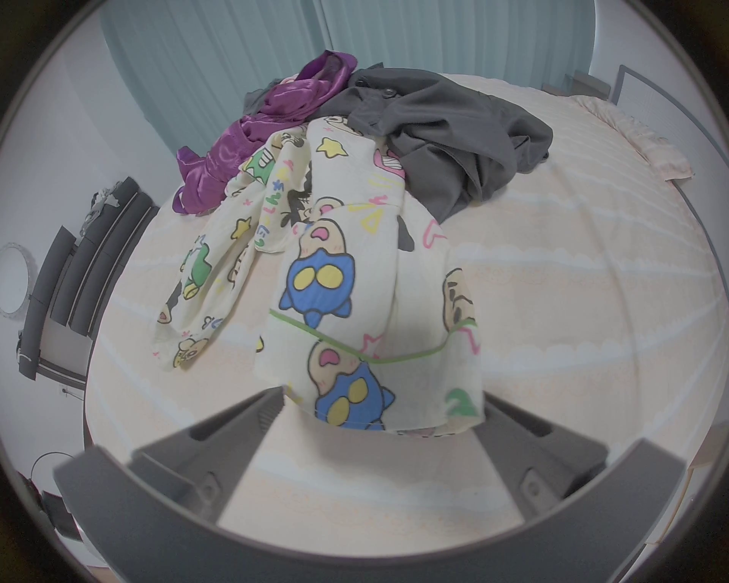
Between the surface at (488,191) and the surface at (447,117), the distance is 9 centimetres.
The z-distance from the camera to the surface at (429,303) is 11 centimetres.
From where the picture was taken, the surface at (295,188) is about 15 centimetres away.
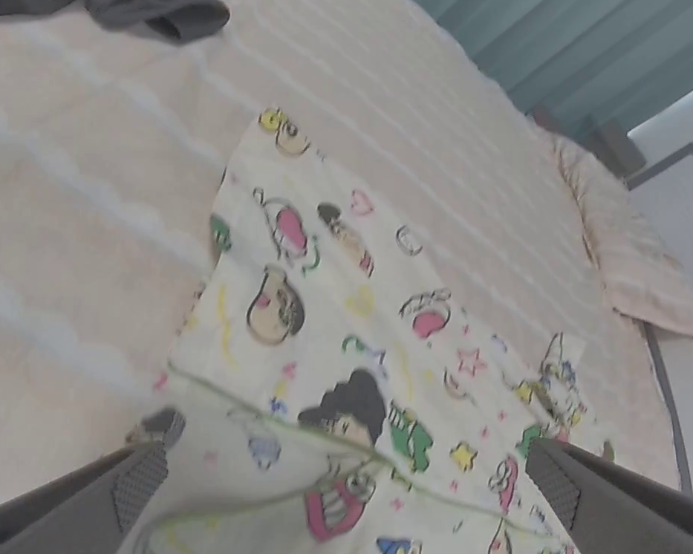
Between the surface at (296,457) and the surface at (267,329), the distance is 7 centimetres.
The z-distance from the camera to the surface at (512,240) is 52 centimetres.
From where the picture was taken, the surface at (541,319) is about 46 centimetres away.
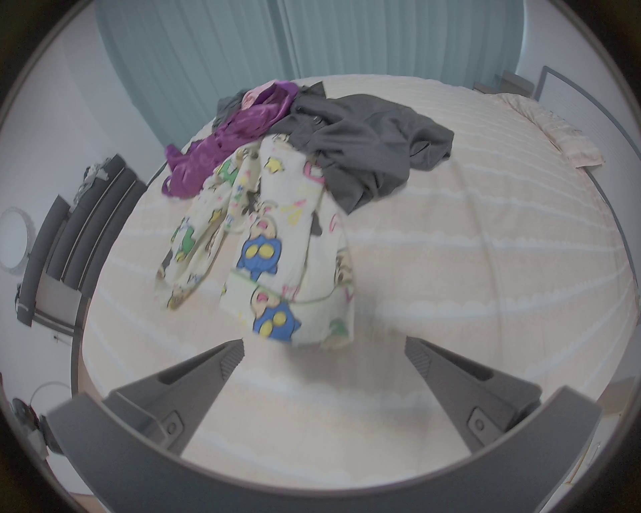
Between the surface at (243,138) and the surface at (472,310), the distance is 33 centimetres.
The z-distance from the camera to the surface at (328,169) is 16 centimetres.
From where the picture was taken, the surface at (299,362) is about 13 centimetres away.
